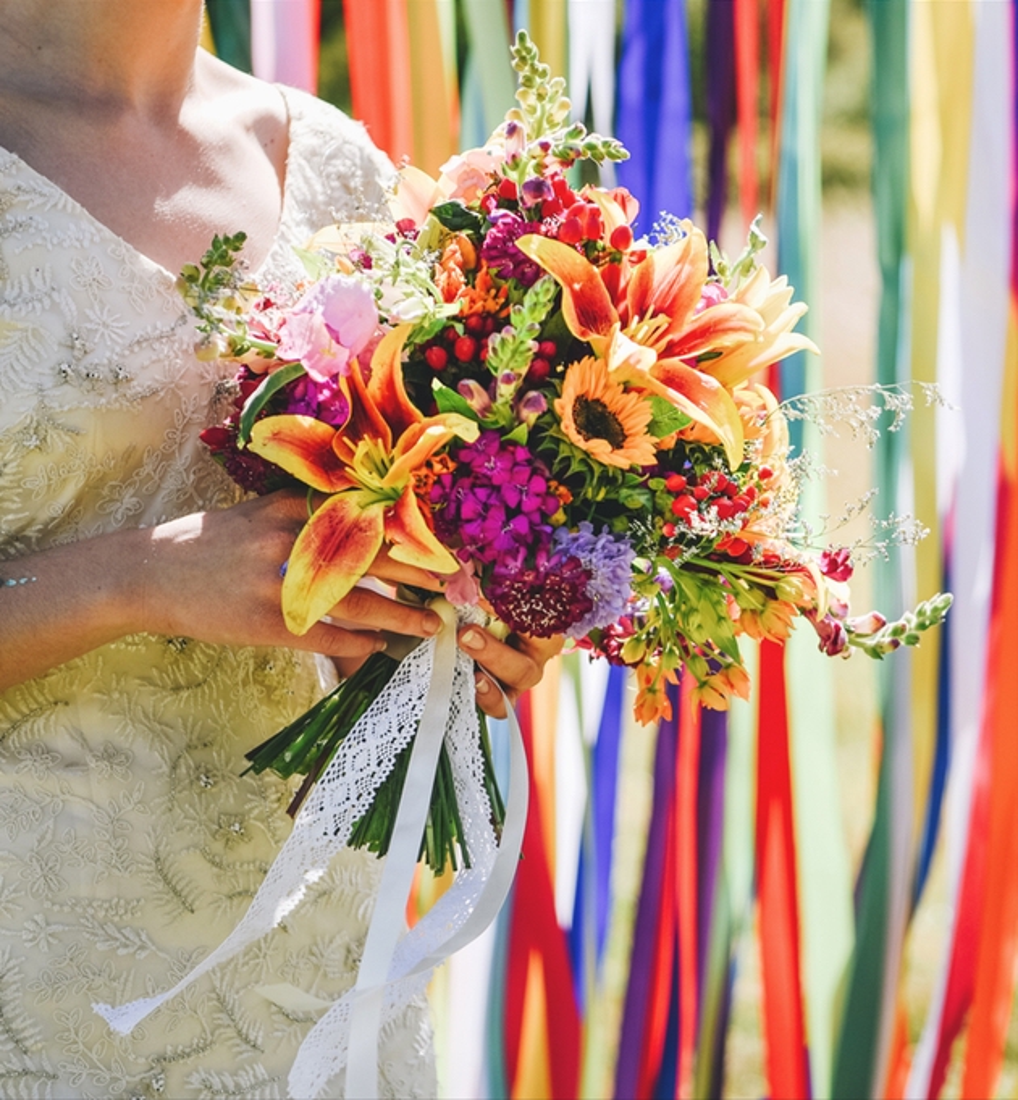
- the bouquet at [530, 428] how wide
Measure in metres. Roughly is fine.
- around 0.38 metres
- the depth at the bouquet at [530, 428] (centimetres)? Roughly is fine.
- around 95 centimetres
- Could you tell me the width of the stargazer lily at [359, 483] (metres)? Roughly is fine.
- around 0.16 metres
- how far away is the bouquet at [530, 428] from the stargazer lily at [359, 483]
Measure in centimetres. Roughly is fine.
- around 9 centimetres
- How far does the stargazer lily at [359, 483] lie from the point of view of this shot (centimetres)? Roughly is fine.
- around 95 centimetres
